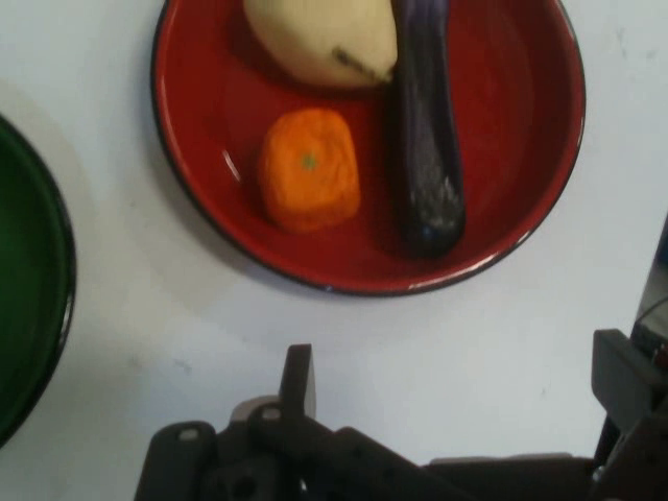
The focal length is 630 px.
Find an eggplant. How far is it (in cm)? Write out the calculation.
Location: (430, 187)
Edge pixels: (399, 129), (455, 125)
Apparent size = √((455 − 399)² + (129 − 125)²) = 56 px
True size ≈ 3.2 cm
Depth = focal length × true size / apparent size = 630 × 3.2 / 56 = 36.0 cm
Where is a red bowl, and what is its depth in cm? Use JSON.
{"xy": [221, 91], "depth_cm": 37.4}
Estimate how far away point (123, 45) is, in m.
0.374
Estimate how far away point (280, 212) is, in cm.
33.2
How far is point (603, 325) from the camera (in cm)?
38.1
